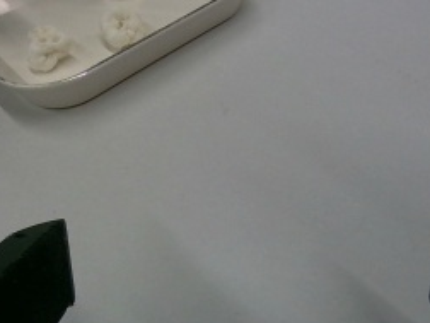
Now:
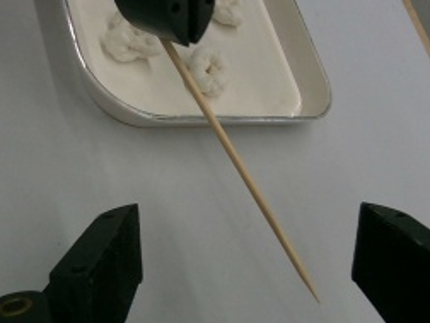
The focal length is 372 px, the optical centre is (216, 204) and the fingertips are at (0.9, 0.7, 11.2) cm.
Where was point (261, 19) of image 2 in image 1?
out of view
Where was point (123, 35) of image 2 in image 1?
[34, 48]
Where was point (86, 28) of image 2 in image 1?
[9, 61]
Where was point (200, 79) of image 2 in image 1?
[115, 37]
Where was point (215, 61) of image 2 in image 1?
[121, 16]
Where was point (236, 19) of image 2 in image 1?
out of view
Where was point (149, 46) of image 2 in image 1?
[58, 42]
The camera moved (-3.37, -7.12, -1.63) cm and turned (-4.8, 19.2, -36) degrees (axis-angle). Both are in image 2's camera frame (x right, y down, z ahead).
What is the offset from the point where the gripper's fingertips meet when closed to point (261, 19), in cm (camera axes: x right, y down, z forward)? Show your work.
Match in image 1: out of view, so can't triangulate
Estimated depth ≈ 23.9 cm
Right of the camera = (x - centre x) * depth / focal length = (261 - 216) * 23.9 / 372 = 2.9 cm
Down from the camera = (y - centre y) * depth / focal length = (19 - 204) * 23.9 / 372 = -11.9 cm
Offset = (right, down, depth) - fingertips = (2.9, -11.9, 23.9) - (0.9, 0.7, 11.2) = (2.0, -12.6, 12.7) cm
Between the fingers? no
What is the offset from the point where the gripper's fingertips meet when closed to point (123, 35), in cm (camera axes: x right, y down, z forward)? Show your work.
Match in image 1: (34, 48)
Lens distortion: small
Without the rotation = (34, 48) rotated by (4.8, -19.2, 36) degrees = (25, -169)
Disparity in y = -169 - 35 = -204 px
Pixels from centre = -169 - 204 = -373 px
Depth = (focal length * move down - pixels from centre * move ahead) / disparity = (372 * (-7.12) - (-373) * (-1.63)) / (-204) = (-2648.64 - 607.99) / (-204) = -3256.63 / (-204) = 16.0 cm
Right of the camera = (x - centre x) * depth / focal length = (123 - 216) * 16.0 / 372 = -4.0 cm
Down from the camera = (y - centre y) * depth / focal length = (35 - 204) * 16.0 / 372 = -7.3 cm
Offset = (right, down, depth) - fingertips = (-4.0, -7.3, 16.0) - (0.9, 0.7, 11.2) = (-4.9, -8.0, 4.8) cm
Between the fingers? no
